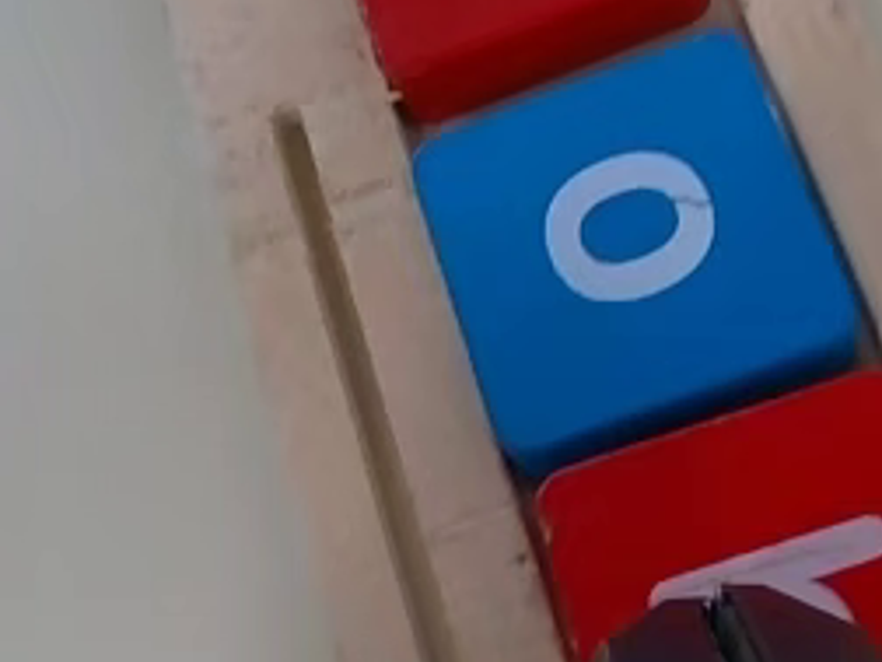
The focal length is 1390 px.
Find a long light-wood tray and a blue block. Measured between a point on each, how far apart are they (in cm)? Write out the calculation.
Long light-wood tray: pixel (449, 649), depth ≈ 11.7 cm
Blue block: pixel (631, 229), depth ≈ 12.0 cm
Offset across the image ≈ 3.9 cm
Depth offset = 12.0 - 11.7 = 0.3 cm
Straight-line distance = sqrt(offset across the image^2 + depth offset^2) = sqrt(3.9^2 + 0.3^2) = 3.9 cm
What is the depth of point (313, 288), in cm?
12.8
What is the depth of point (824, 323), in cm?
11.6
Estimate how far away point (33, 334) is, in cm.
14.6
